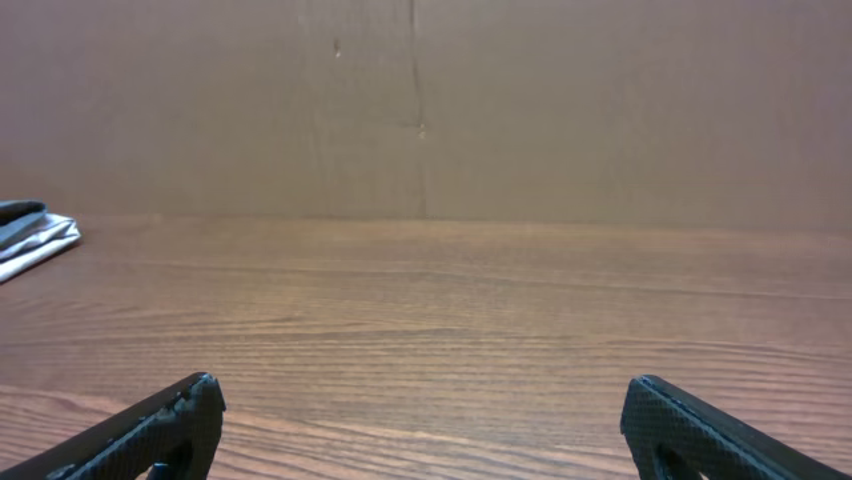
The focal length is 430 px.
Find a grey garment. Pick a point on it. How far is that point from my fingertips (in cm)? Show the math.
Where the fingertips would meet: pixel (421, 397), depth ≈ 9.5 cm
Grey garment: pixel (21, 212), depth ≈ 56.9 cm
Forward = object depth - fingertip depth = 56.9 - 9.5 = 47.4 cm
Right of the fingertips ≈ -53.2 cm
Down from the fingertips ≈ -6.9 cm
Total distance = √(forward² + right² + down²) = √(47.4² + (-53.2)² + (-6.9)²) = 71.6 cm
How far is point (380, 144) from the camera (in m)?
0.603
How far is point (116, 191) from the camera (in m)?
0.705
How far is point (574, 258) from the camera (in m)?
0.523
